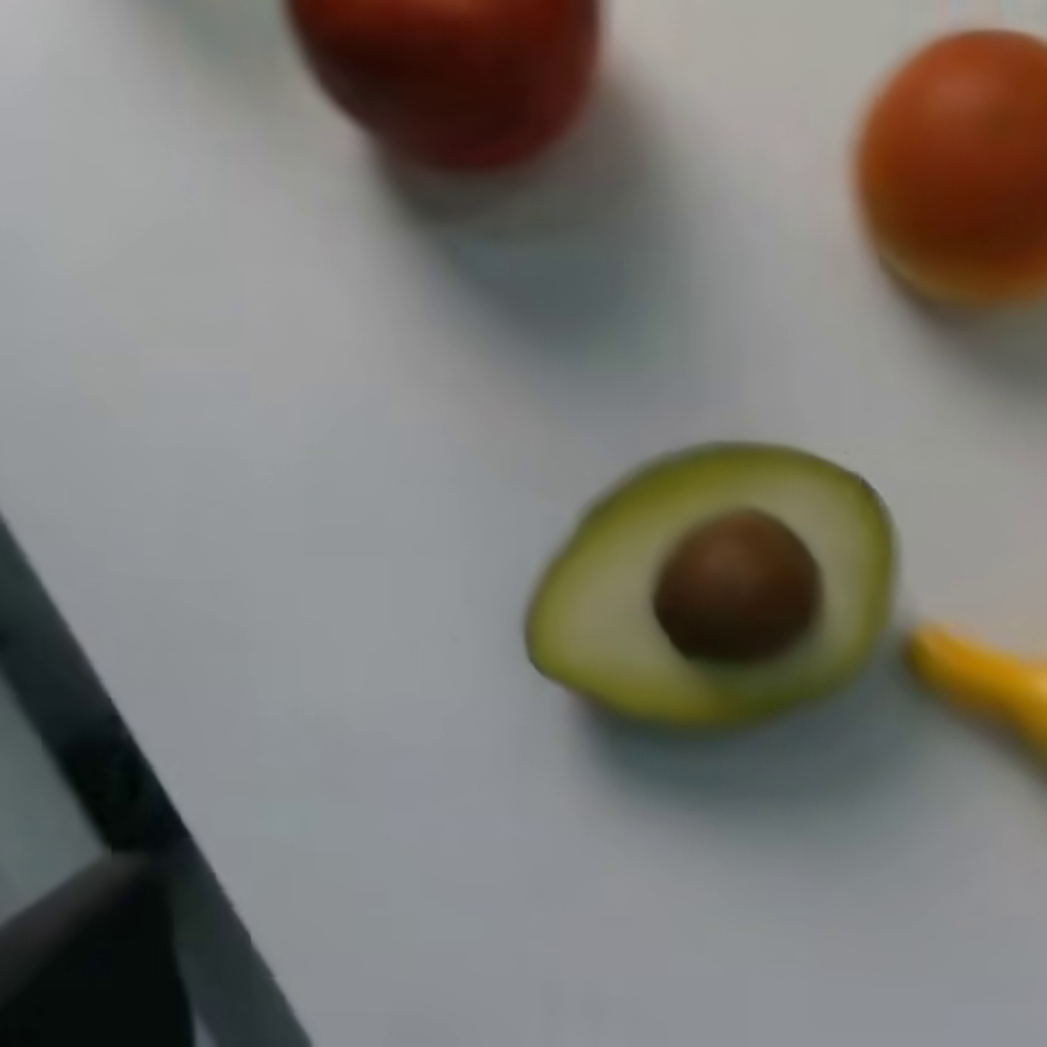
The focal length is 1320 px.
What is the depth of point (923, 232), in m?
0.324
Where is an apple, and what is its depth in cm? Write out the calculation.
Location: (452, 66)
Endpoints: (321, 85), (587, 85)
Apparent size = 587 - 321 = 266 px
Actual size ≈ 6.5 cm
Distance = focal length * actual size / apparent size = 1320 * 6.5 / 266 = 32.3 cm
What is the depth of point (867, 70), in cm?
37.4
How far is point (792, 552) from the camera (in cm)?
30.1
